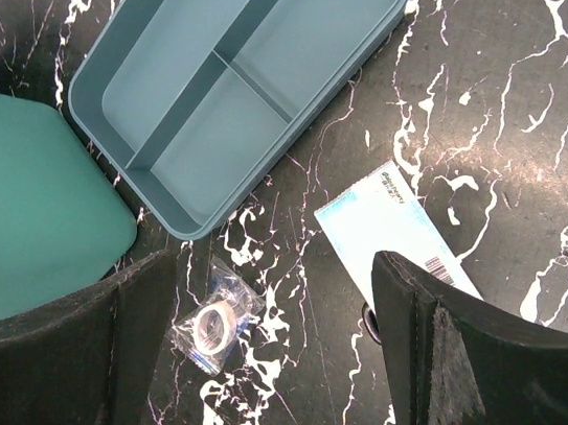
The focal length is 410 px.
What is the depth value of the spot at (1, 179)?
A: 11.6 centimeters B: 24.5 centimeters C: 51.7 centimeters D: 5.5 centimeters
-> B: 24.5 centimeters
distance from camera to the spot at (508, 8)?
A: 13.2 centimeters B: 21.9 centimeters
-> B: 21.9 centimeters
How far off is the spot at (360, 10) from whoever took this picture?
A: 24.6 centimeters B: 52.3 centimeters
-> A: 24.6 centimeters
